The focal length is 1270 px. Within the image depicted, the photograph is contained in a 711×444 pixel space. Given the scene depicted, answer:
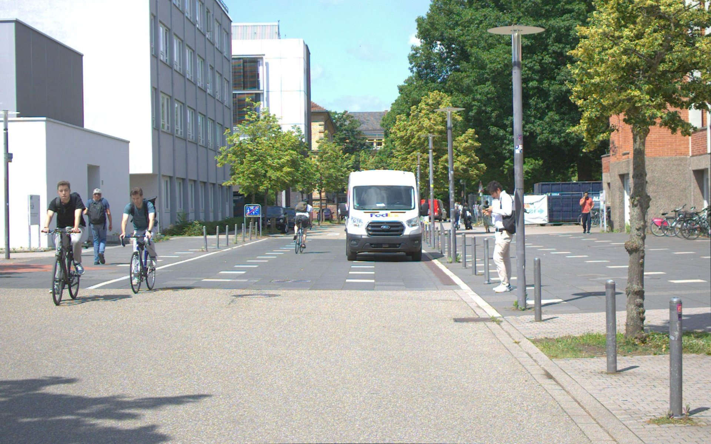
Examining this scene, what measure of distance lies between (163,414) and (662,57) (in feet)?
21.2

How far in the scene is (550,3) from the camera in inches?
3116

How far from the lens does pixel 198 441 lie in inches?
311

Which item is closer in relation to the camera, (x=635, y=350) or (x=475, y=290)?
(x=635, y=350)

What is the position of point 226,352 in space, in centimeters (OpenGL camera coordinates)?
(-125, -132, -1250)

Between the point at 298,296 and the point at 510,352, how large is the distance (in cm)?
763

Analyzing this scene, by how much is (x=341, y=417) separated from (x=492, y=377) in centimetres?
244

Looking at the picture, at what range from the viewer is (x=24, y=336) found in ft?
45.9

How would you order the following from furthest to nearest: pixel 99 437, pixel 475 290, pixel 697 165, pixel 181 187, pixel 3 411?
pixel 181 187
pixel 697 165
pixel 475 290
pixel 3 411
pixel 99 437

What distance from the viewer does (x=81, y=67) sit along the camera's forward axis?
53151 millimetres

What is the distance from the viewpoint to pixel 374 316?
53.9ft

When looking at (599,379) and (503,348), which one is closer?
(599,379)

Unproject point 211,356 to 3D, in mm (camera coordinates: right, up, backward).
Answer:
(-1362, -1333, -12207)

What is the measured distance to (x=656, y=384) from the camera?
1015 centimetres

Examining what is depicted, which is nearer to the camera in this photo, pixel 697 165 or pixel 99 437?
pixel 99 437

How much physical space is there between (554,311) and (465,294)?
3.43m

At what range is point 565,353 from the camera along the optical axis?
12559mm

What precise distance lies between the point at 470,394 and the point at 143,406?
99.9 inches

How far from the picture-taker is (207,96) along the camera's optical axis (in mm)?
77680

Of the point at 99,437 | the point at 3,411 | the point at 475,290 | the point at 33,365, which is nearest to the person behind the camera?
the point at 99,437

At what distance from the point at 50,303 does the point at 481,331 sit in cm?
678

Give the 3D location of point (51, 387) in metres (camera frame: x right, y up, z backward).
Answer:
(-2.41, -1.36, -10.15)

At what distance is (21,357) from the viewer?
39.0 feet
